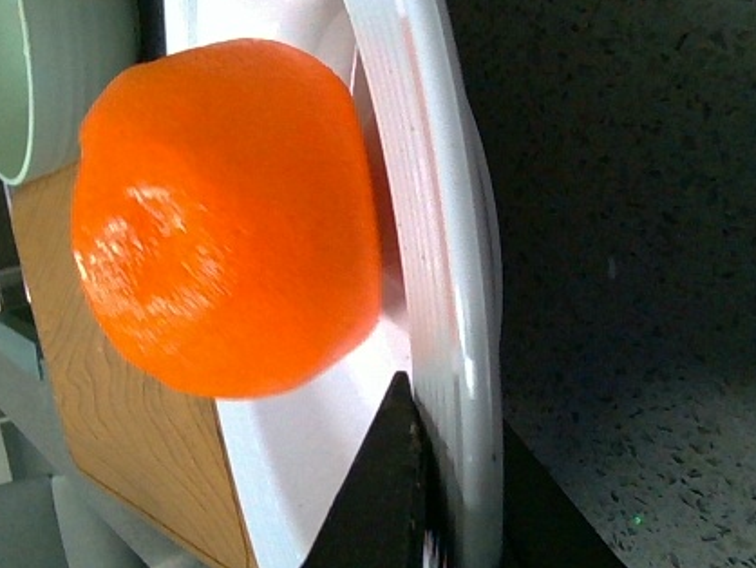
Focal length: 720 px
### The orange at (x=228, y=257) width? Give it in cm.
About 5.5cm, judging by the image.

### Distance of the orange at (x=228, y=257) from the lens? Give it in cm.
Maybe 11.6cm.

